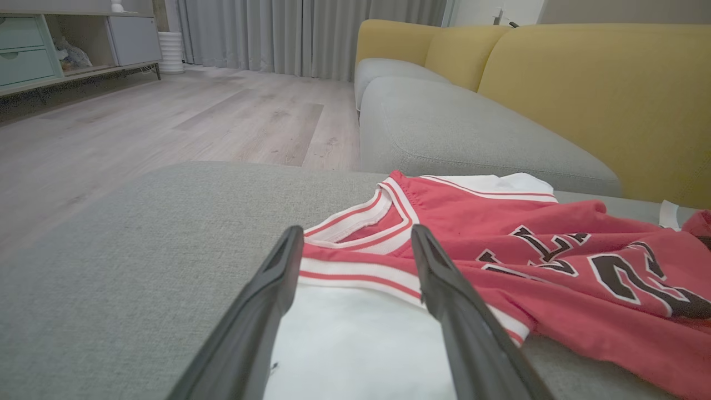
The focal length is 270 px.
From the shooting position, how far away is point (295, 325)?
16.0 cm

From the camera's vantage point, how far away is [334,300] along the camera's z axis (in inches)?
6.76

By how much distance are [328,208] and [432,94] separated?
35.31 inches

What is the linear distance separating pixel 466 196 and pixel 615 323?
167 mm

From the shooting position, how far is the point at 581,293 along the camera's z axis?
0.544 feet

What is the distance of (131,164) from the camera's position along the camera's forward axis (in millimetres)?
1038

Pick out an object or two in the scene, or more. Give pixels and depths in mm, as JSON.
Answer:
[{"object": "sleeve", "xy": [356, 334], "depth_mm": 155}]

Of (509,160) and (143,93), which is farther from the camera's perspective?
(143,93)

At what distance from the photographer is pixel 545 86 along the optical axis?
94.0cm

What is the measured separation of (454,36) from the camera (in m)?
1.801

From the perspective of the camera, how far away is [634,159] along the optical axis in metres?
0.622

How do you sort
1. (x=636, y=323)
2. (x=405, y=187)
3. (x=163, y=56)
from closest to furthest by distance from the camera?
(x=636, y=323)
(x=405, y=187)
(x=163, y=56)

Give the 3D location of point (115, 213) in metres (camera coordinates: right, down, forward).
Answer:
(-0.215, 0.000, 0.236)

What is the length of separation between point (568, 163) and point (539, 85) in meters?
0.574

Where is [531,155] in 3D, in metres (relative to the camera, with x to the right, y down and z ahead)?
(0.381, -0.124, 0.581)

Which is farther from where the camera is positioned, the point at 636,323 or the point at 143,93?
the point at 143,93

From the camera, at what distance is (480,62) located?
141.8 cm

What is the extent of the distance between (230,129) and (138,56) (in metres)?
1.273
